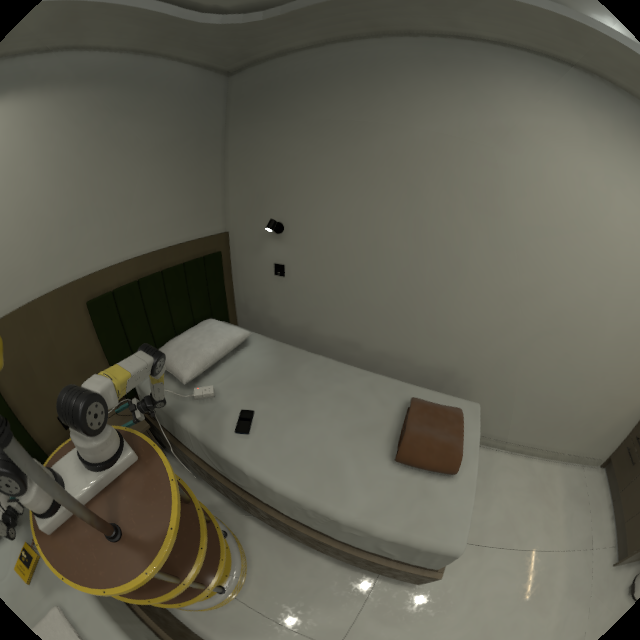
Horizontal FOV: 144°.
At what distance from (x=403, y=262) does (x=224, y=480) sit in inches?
59.17

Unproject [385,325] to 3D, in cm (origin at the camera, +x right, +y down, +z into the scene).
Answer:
(40.8, 3.4, 155.5)

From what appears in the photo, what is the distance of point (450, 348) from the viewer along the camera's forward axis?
1.401 m

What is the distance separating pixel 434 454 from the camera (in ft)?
2.879

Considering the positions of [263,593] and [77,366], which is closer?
[263,593]

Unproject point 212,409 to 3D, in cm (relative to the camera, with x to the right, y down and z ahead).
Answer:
(-54.7, 45.5, 116.7)

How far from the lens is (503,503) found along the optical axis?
1.060 metres

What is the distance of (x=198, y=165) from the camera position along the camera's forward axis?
1408 millimetres

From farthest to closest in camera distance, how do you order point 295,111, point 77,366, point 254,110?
point 254,110 > point 295,111 > point 77,366

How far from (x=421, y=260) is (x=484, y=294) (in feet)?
1.315

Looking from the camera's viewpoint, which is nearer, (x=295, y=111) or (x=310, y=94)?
(x=310, y=94)

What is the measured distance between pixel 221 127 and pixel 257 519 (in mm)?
2614

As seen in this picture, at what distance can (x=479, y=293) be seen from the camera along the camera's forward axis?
1.194m

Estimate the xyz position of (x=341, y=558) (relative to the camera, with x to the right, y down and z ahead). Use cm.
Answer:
(10.6, 117.3, 86.5)

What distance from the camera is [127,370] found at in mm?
633

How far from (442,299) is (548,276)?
2.108 ft

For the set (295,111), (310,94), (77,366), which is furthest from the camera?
(295,111)

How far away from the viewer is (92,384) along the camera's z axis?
486 mm

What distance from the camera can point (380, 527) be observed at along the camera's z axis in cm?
68.5

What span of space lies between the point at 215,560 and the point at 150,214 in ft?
5.890

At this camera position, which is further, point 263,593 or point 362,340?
point 362,340

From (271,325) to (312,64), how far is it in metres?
1.939

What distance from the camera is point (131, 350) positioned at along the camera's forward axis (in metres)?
1.296
